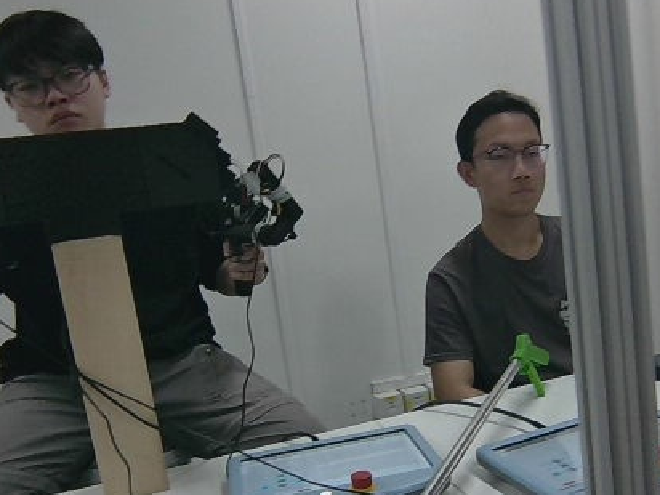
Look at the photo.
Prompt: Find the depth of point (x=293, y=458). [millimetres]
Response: Approximately 1095 mm.

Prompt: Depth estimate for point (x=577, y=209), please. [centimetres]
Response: Somewhere near 59.0 cm.

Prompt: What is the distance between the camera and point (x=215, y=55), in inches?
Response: It's 97.4 in away.

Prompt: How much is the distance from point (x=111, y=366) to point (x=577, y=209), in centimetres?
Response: The distance is about 73.8 cm.

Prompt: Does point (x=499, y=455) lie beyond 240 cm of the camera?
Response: Nope.

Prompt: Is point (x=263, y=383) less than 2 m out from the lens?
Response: Yep.

